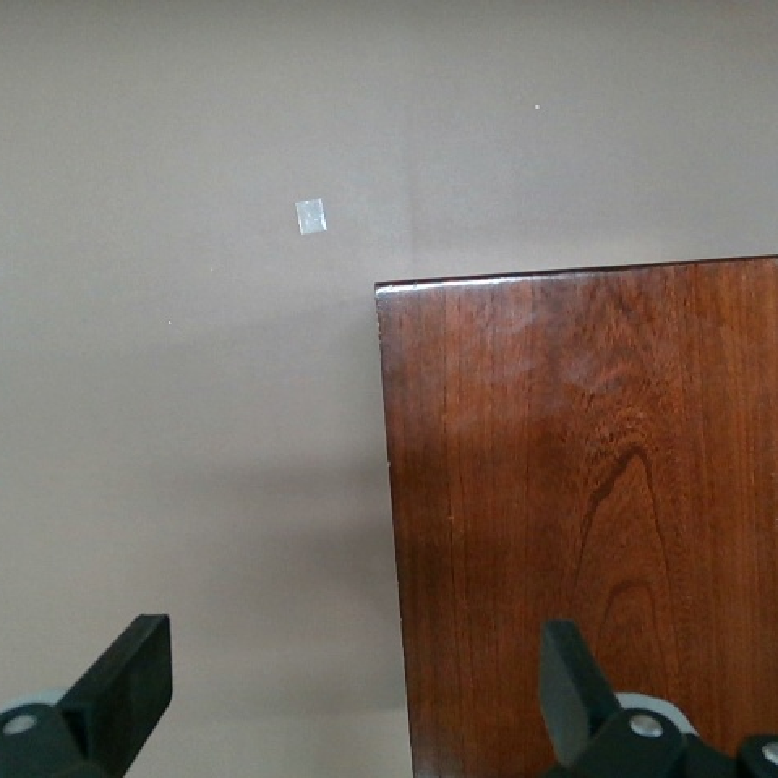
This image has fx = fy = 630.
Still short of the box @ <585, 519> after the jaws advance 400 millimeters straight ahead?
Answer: No.
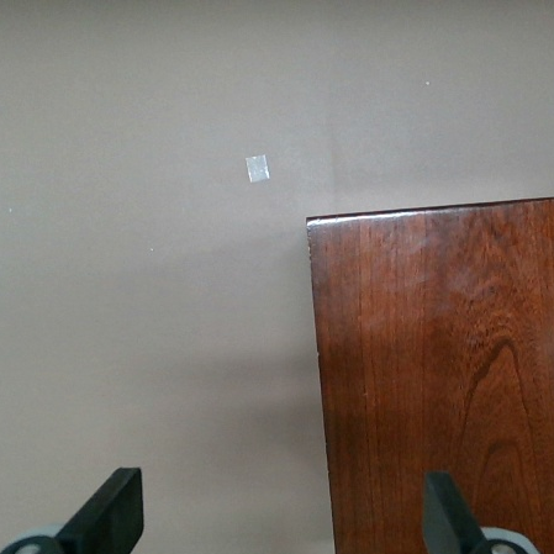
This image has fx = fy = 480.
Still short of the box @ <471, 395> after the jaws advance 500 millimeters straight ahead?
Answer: No.
